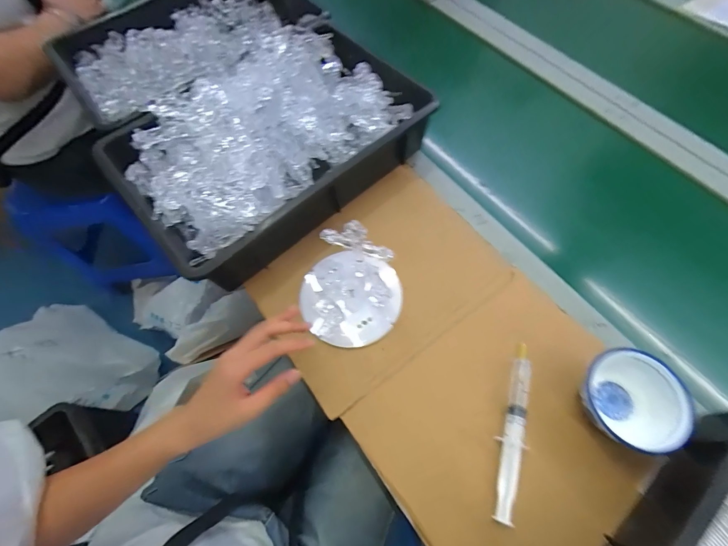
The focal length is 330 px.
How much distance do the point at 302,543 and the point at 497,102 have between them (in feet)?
3.986

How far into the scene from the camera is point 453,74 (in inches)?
44.55

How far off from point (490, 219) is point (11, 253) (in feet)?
6.292

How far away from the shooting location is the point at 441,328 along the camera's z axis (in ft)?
1.391

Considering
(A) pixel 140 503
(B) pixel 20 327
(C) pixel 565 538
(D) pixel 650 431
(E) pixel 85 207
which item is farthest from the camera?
(B) pixel 20 327

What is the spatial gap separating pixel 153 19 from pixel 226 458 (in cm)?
76.6

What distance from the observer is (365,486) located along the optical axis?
1.454ft

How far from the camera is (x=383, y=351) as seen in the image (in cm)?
41.3

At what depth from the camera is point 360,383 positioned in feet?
1.308

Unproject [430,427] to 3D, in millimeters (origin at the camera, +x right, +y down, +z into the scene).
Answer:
(75, 174, 376)

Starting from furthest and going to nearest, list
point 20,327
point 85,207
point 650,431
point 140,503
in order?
point 20,327 → point 85,207 → point 140,503 → point 650,431

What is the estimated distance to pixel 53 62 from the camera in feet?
1.882

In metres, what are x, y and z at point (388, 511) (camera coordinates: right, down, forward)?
(0.033, 0.317, 0.447)

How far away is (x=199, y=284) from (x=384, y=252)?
89.0cm

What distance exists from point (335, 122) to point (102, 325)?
1.199 m

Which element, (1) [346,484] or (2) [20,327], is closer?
(1) [346,484]

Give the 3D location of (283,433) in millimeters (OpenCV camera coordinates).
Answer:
(-113, 225, 473)

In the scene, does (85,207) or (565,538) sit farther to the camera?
(85,207)

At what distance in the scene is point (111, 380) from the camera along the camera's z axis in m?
1.032

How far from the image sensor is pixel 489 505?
0.341m

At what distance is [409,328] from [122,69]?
68.0 cm

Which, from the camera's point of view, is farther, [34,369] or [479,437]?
[34,369]

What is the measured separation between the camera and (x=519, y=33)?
0.755 m
